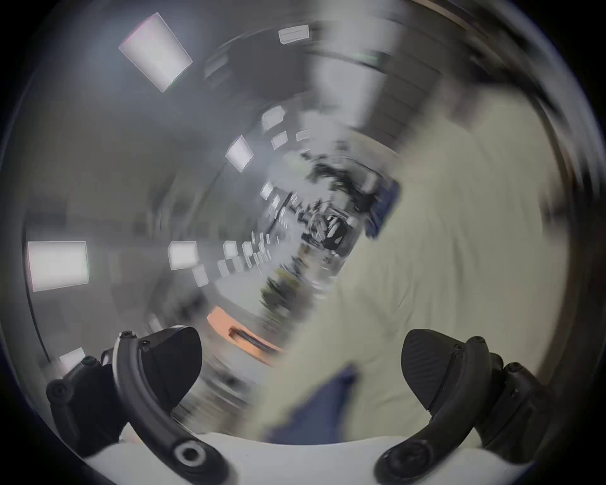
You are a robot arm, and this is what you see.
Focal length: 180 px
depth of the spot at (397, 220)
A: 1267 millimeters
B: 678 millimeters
B
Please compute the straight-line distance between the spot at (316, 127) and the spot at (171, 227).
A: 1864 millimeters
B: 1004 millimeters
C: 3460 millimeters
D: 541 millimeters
C
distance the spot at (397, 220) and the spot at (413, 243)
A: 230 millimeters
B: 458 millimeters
A
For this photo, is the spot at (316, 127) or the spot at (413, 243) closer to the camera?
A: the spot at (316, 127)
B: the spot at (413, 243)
B
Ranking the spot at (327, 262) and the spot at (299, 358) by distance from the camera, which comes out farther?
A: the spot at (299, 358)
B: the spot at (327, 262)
B
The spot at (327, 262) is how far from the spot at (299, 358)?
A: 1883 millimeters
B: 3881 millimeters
B
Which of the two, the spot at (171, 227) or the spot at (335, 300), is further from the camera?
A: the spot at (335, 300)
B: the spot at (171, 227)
B
